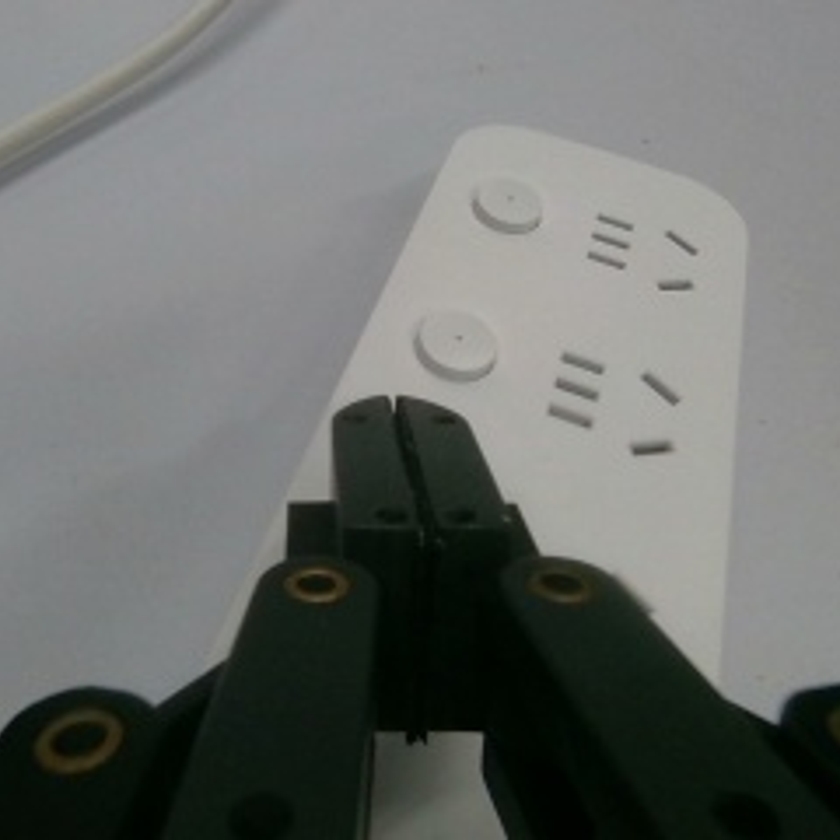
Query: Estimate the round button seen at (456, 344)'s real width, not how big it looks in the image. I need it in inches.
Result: 0.6 inches
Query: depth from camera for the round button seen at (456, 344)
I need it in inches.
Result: 5.3 inches
